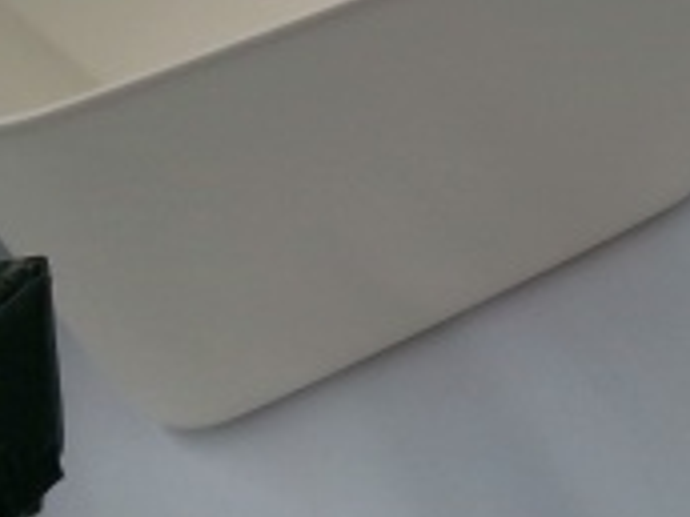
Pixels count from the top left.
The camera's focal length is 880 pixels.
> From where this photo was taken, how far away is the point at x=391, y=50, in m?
Roughly 0.217 m.
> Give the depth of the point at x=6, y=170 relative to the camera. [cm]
The camera is 20.4 cm from the point at x=6, y=170.
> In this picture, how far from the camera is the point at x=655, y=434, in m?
The camera is 0.271 m from the point at x=655, y=434.
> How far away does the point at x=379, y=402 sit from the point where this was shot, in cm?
Depth: 30.3 cm.
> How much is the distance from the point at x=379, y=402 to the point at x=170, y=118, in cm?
Straight line: 13.8 cm.
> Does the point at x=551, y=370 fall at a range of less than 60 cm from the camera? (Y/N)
Y
